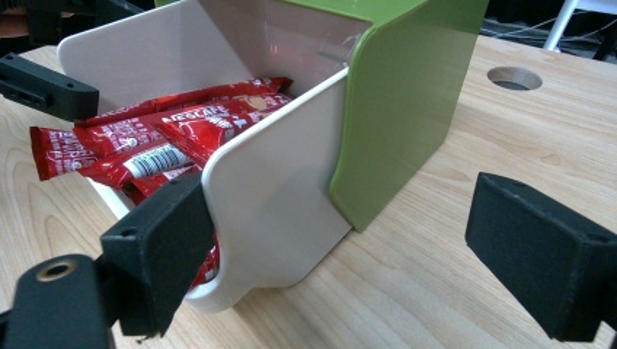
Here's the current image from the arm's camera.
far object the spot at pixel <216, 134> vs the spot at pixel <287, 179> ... the spot at pixel <216, 134>
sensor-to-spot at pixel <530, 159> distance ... 238 mm
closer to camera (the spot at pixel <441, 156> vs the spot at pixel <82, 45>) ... the spot at pixel <82, 45>
